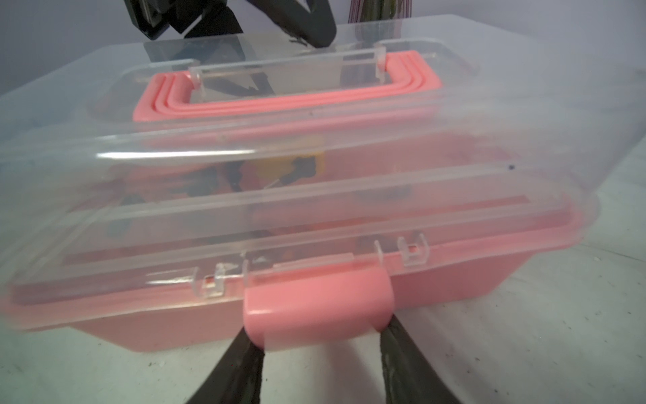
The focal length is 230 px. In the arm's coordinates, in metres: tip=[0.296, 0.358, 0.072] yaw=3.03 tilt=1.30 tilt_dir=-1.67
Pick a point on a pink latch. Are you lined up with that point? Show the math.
Pink latch: at (318, 307)
Going straight down, the gripper lands at: (320, 327)
Gap right in the picture ~ 0.000 m
Gap up in the picture ~ -0.004 m
Picture right, in the arm's axes = (cos(yaw), sin(yaw)) = (cos(3.03), sin(3.03)) = (-0.994, 0.111)
Picture up, in the arm's axes = (-sin(yaw), cos(yaw)) = (-0.111, -0.994)
Move = gap right * picture right + gap up * picture up = 0.000 * (-0.994, 0.111) + (-0.004) * (-0.111, -0.994) = (0.000, 0.004) m
Target = tip + move = (0.296, 0.358) + (0.000, 0.004) = (0.296, 0.362) m
Distance to move = sqrt(0.000**2 + 0.004**2) = 0.004 m
Lined up (within 0.02 m)? 0.004 < 0.02, so yes
